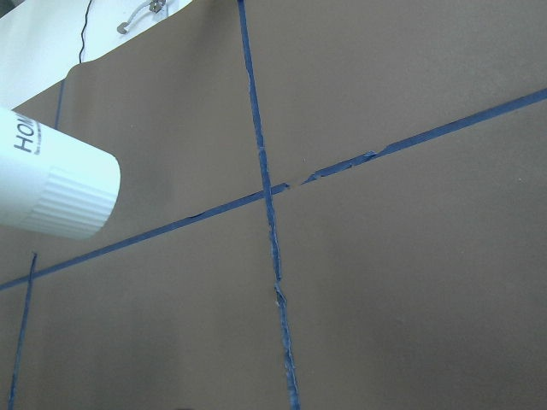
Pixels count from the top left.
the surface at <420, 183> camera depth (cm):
37.4
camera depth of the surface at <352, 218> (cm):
39.1
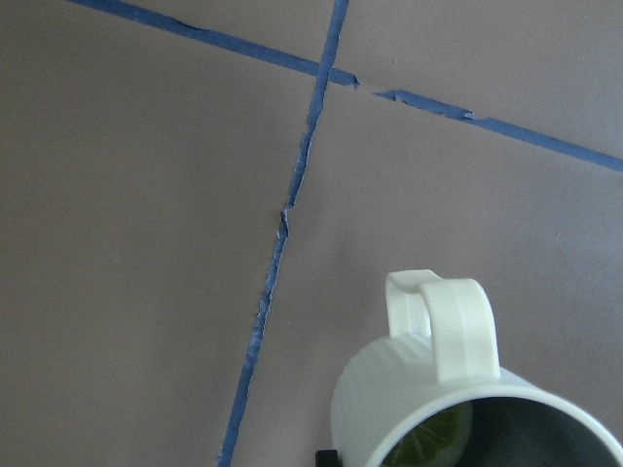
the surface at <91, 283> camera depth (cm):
32.4
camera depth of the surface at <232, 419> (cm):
35.9
